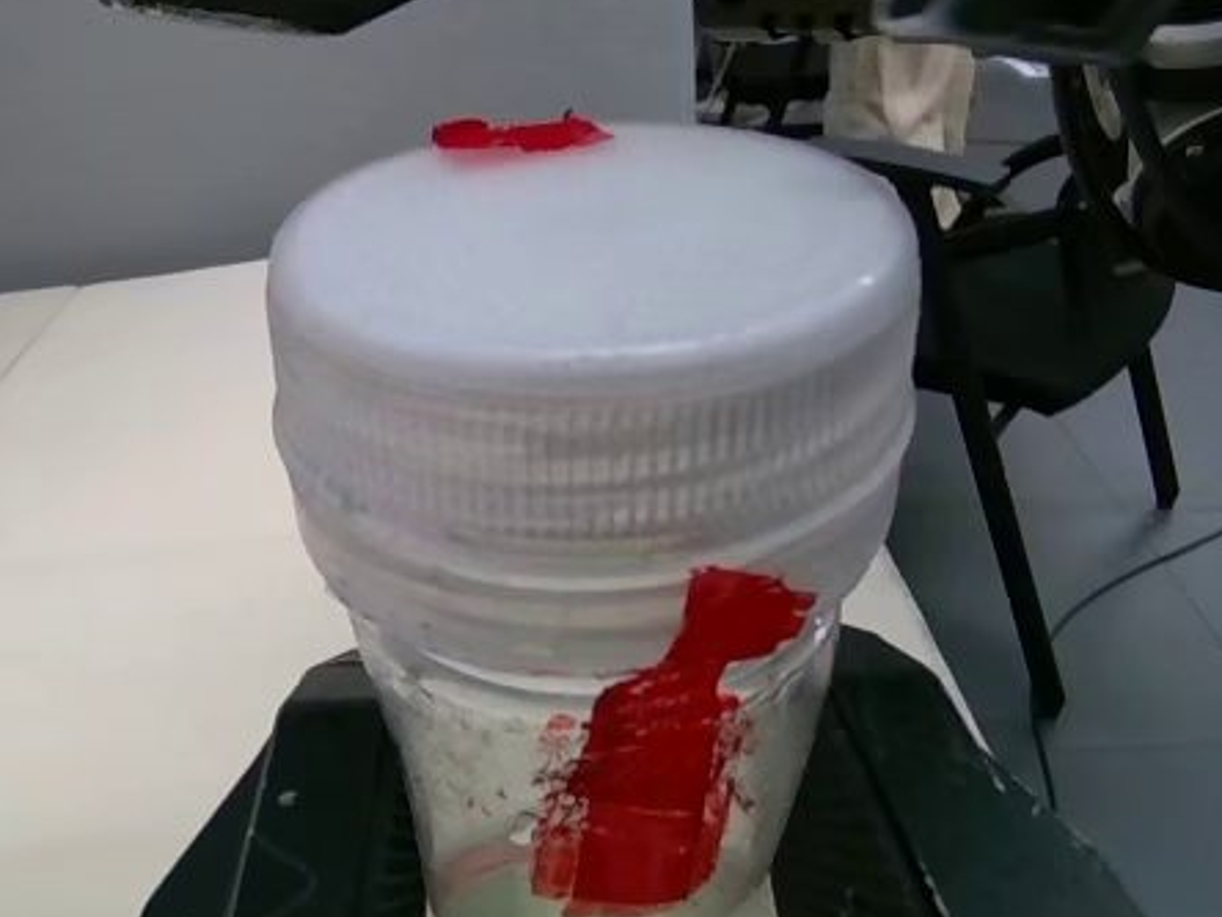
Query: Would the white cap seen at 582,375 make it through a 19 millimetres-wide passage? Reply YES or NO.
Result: NO
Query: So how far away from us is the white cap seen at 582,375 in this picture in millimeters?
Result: 52 millimetres
